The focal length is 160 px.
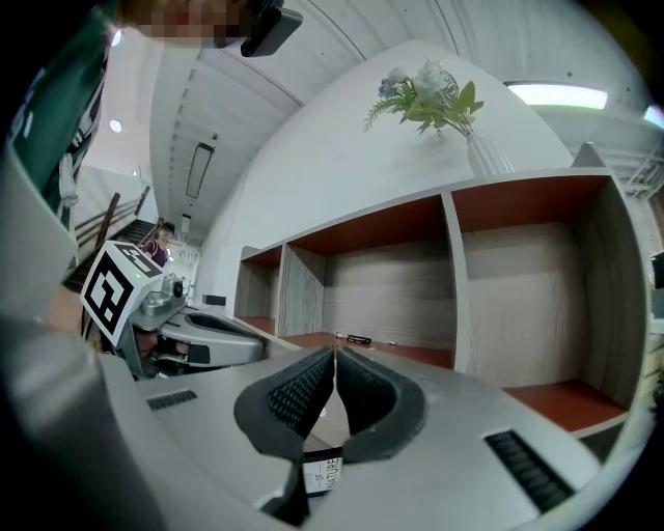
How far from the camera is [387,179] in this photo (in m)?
0.384

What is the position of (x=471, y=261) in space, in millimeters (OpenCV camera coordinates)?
(252, -9, 236)

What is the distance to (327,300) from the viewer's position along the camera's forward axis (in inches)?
16.98

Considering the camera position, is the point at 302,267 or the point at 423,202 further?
the point at 302,267

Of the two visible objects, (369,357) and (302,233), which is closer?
(369,357)

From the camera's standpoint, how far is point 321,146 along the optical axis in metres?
0.644

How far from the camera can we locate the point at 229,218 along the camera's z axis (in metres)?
1.521

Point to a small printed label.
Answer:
(324, 474)

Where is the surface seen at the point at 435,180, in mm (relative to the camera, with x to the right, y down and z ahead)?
(231, -198, 299)

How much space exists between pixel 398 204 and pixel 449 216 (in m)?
0.071

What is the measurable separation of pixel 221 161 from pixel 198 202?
128.6 centimetres

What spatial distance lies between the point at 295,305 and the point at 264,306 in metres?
0.349

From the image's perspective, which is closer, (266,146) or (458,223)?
(458,223)

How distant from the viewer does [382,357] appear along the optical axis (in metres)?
0.084

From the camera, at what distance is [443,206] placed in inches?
6.85

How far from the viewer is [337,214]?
47.7 cm

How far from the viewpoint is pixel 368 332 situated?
0.336 metres

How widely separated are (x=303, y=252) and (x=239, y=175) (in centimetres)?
257.9
